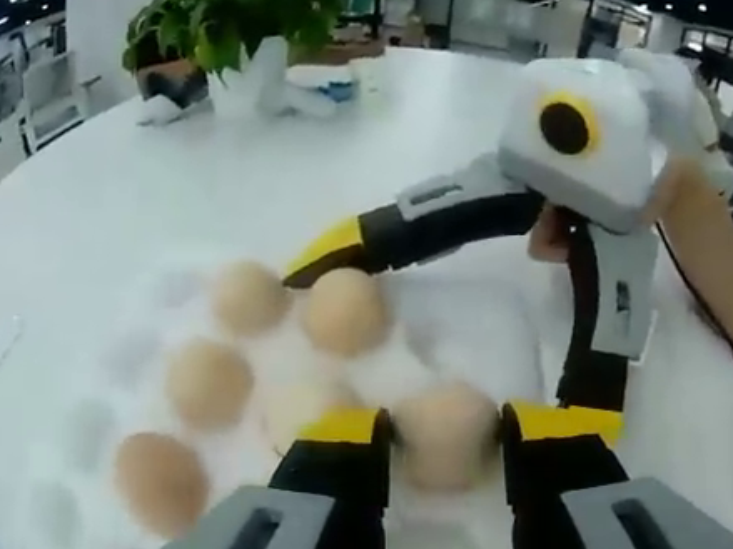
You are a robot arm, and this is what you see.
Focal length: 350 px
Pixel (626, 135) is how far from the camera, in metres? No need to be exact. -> Maybe 0.09 m.
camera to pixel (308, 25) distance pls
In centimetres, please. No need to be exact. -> About 42 cm from the camera.
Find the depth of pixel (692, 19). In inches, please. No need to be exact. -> The camera is 100 in from pixel (692, 19).
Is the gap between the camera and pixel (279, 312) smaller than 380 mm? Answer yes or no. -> Yes.
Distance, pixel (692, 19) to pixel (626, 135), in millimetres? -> About 6611 mm, straight-line.
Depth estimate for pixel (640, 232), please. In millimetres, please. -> 123 mm.
